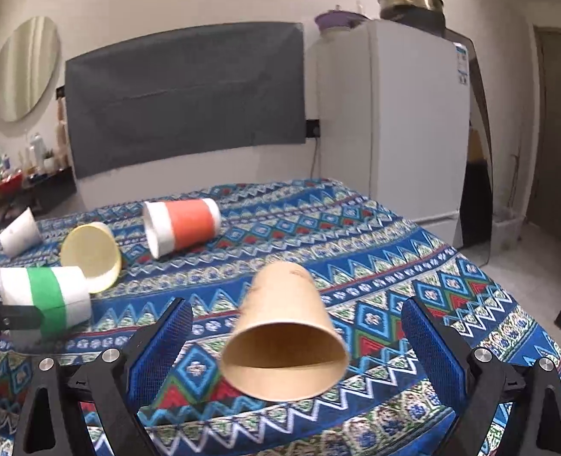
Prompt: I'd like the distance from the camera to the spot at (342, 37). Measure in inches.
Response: About 31.9 inches.

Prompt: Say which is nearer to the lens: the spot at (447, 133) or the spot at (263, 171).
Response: The spot at (447, 133).

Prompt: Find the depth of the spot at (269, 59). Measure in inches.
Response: About 40.0 inches.

